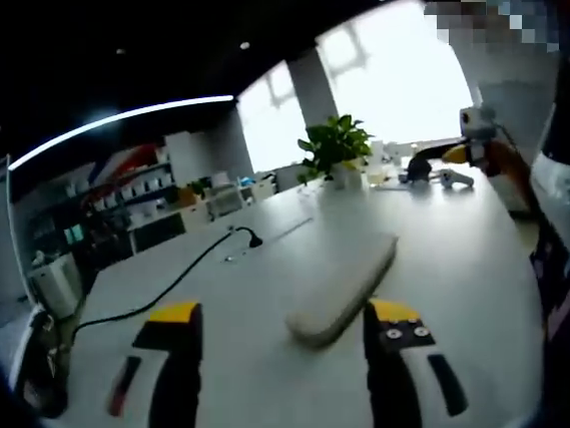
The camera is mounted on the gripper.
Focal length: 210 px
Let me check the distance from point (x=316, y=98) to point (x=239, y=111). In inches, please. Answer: Looks like 82.3 inches.
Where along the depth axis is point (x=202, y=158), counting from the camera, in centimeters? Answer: That's 499.8 centimeters.
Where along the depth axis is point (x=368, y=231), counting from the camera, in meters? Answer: I'd say 0.446 meters.
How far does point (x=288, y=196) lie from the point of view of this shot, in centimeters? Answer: The camera is 116.5 centimeters from point (x=288, y=196).
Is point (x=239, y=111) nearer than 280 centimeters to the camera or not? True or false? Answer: False.
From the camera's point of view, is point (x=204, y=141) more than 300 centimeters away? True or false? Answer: True.
